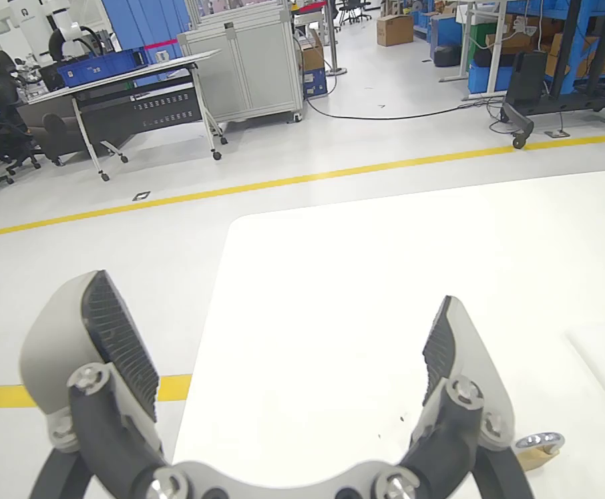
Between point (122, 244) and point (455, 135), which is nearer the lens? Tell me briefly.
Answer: Point (122, 244) is closer.
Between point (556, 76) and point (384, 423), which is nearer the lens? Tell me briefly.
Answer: Point (384, 423) is closer.
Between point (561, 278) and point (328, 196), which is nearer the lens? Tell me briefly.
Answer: Point (561, 278) is closer.
